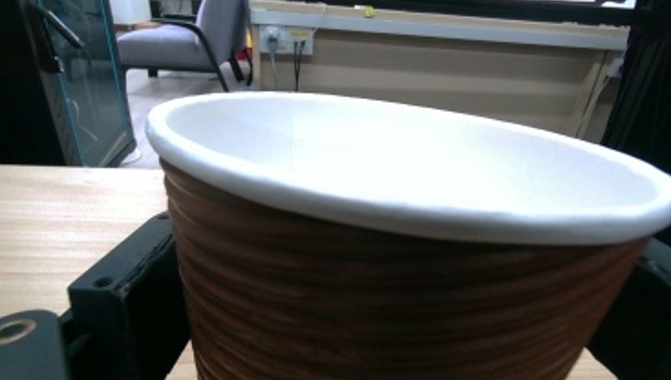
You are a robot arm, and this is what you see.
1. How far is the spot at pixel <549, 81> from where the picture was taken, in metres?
Around 1.356 metres.
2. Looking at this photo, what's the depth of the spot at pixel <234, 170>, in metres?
The camera is 0.046 metres from the spot at pixel <234, 170>.
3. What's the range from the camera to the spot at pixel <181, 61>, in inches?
115.3 inches or so.
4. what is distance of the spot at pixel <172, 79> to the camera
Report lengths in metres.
The depth is 3.441 metres.
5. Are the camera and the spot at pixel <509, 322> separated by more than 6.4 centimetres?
no
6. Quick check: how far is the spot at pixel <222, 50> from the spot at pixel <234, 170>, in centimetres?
roughly 335.5 centimetres
